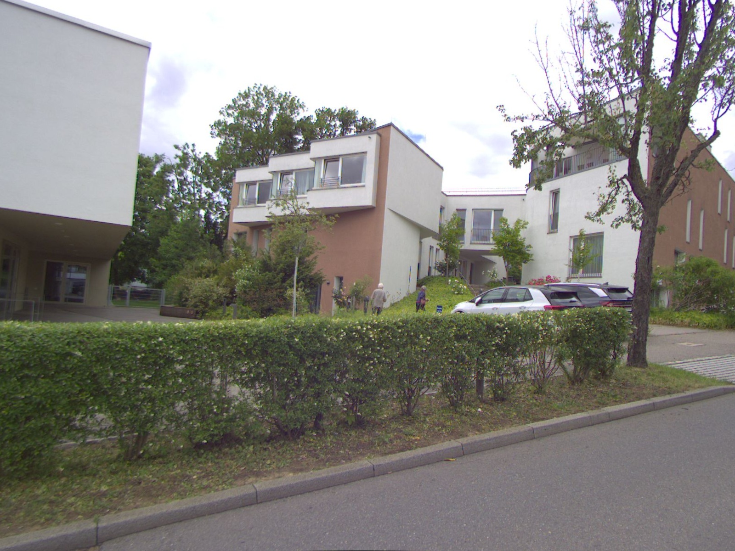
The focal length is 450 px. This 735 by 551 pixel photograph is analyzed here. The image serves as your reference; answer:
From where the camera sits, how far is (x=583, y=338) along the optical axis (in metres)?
6.68

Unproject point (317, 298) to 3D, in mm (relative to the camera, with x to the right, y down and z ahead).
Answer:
(-2901, 1263, 26162)

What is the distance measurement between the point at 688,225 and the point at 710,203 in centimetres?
611

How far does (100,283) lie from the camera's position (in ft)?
90.0

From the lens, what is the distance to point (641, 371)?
7207mm

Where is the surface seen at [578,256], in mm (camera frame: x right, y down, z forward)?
(10244, -899, 22161)

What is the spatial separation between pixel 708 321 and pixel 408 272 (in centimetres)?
1395

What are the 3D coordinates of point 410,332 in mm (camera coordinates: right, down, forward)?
(495, 636, 5255)

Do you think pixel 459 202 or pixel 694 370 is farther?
pixel 459 202

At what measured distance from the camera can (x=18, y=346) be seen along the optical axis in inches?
122

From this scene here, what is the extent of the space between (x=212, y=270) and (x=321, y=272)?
5.84 meters

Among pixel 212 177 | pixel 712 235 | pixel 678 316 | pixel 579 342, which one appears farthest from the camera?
pixel 212 177

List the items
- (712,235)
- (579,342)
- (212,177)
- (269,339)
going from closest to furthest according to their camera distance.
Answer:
(269,339) → (579,342) → (712,235) → (212,177)

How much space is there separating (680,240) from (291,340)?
30.1 metres

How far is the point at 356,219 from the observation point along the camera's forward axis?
23.5 metres

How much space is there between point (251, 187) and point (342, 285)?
12.7 metres

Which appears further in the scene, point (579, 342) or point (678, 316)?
point (678, 316)

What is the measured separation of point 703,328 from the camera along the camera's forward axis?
1675cm

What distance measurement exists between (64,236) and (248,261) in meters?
7.04

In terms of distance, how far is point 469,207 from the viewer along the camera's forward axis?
114ft

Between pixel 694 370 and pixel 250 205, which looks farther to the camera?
pixel 250 205

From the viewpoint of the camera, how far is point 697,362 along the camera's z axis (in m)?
9.54

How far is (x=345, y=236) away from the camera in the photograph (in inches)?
951
